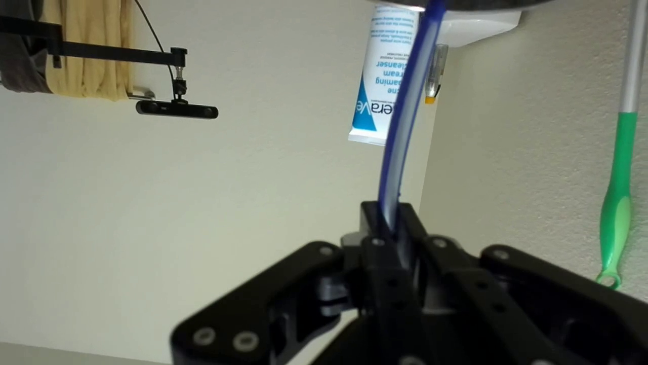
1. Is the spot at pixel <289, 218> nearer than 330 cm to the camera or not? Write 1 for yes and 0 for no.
1
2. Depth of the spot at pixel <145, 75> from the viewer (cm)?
The depth is 166.3 cm.
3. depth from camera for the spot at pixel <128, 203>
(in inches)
68.7 in.
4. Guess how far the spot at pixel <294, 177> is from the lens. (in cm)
It's 166.5 cm away.
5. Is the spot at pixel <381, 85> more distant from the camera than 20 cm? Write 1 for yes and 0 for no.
1
